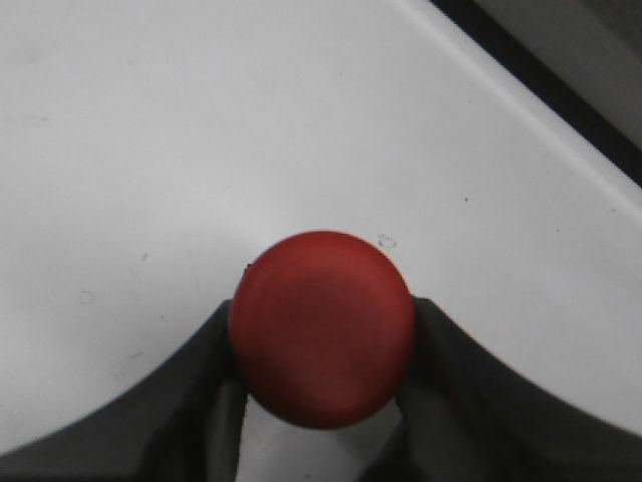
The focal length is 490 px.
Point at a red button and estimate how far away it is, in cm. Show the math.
Location: (322, 315)
Edge pixels: (322, 231), (322, 427)
Span in the image = 427 - 231 = 196 px
Actual span: about 4.0 cm
Depth = focal length * actual span / span in the image = 490 * 4.0 / 196 = 10.0 cm
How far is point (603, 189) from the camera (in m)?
0.260
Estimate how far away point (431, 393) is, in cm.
9.6
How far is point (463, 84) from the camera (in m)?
0.252
